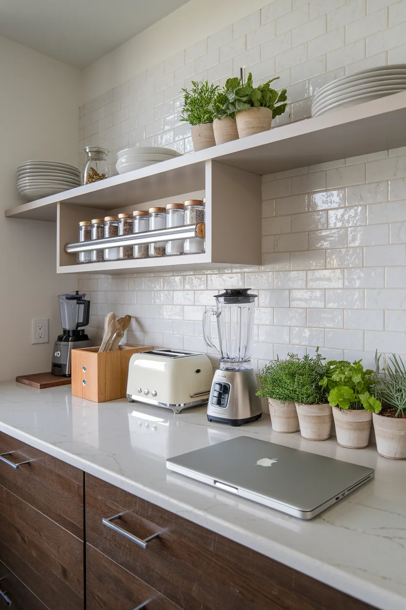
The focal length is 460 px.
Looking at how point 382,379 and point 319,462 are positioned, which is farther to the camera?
point 382,379

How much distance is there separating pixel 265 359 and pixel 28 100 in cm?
193

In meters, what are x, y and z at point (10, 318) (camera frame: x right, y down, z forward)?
(-1.03, 0.07, 2.45)

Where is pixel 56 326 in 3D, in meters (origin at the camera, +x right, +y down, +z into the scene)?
(-0.85, 0.12, 2.66)

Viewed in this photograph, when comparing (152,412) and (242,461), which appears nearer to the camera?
(242,461)

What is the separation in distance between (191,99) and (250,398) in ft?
3.56

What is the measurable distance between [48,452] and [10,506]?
1.43 ft

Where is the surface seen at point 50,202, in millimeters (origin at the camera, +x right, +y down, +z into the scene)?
(-731, -492, 2201)

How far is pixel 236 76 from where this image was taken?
186cm

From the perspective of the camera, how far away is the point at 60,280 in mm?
2674

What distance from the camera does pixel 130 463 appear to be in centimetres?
123

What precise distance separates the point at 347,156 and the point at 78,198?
1.24 metres

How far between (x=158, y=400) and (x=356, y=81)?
1238mm

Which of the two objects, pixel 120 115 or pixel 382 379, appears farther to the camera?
pixel 120 115

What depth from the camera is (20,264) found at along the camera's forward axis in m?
2.49

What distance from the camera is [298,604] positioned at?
2.70ft

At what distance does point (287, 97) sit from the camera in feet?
5.51

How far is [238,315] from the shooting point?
172 cm

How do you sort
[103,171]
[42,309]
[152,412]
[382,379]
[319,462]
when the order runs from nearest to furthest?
1. [319,462]
2. [382,379]
3. [152,412]
4. [103,171]
5. [42,309]

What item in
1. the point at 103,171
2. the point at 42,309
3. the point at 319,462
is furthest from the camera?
the point at 42,309

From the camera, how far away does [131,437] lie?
1.45 m

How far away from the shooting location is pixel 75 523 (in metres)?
1.32

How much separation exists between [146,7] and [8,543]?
2.32 m
